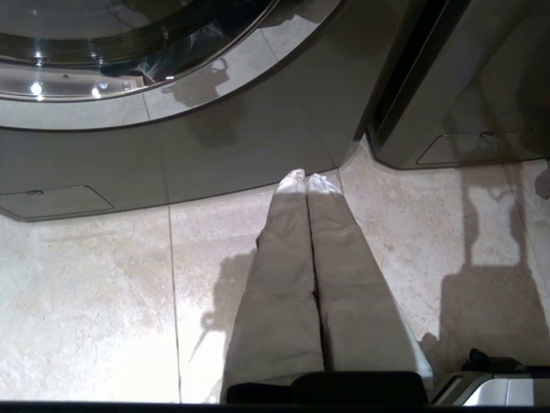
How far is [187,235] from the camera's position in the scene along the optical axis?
0.716 m

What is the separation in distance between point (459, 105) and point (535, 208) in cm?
35.3

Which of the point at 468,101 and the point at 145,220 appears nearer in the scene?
the point at 468,101

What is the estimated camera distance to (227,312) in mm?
672

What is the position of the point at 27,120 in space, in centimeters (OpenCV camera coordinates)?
(-26.3, -9.1, 39.4)

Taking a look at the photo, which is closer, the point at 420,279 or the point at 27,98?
the point at 27,98

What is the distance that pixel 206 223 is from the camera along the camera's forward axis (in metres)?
0.724

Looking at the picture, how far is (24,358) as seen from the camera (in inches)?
25.41

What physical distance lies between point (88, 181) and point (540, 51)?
0.630 meters

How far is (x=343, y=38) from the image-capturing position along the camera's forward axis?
1.303 ft

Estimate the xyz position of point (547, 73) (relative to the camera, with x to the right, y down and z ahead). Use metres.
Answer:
(0.351, -0.172, 0.486)

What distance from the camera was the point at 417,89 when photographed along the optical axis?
0.540 metres

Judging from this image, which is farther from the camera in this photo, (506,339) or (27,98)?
(506,339)

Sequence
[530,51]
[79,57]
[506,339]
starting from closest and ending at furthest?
1. [79,57]
2. [530,51]
3. [506,339]

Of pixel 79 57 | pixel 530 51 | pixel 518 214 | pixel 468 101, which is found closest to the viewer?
pixel 79 57

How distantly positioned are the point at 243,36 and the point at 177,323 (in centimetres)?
50.3

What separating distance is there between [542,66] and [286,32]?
0.340 m

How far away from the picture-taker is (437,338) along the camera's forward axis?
65.8 cm

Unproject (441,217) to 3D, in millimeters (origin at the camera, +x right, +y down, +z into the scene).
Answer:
(324, 22, 734)

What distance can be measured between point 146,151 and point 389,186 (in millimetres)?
468

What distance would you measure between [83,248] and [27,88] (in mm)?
414

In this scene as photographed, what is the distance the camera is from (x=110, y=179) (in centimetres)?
57.7

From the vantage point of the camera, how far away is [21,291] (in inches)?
26.83
